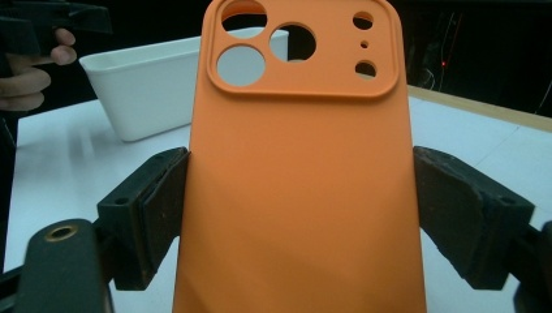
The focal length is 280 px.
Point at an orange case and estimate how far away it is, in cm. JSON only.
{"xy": [300, 239], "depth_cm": 7.8}
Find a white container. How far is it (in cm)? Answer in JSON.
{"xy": [141, 76], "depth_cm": 32.3}
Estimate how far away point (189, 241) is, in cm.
8.0
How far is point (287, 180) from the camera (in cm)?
8.1
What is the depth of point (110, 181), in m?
0.286
